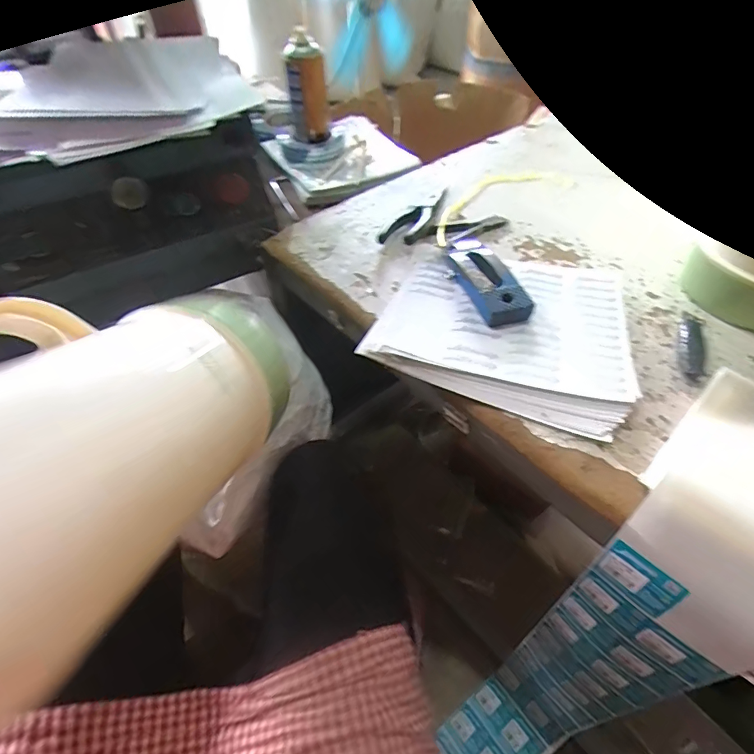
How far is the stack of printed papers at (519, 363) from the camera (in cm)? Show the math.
Endpoints: (384, 309), (640, 393)
Actual size ≈ 28.4 cm
Apparent size = √((640 − 384)² + (393 − 309)²) = 269 px
Focal length ≈ 450 px
Distance = focal length × actual size ÷ apparent size = 450 × 28.4 ÷ 269 = 47.5 cm
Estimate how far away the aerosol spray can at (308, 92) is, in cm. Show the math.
Endpoints: (297, 26), (315, 143)
Actual size ≈ 19.0 cm
Apparent size = √((315 − 297)² + (143 − 26)²) = 118 px
Distance = focal length × actual size ÷ apparent size = 450 × 19.0 ÷ 118 = 72.5 cm
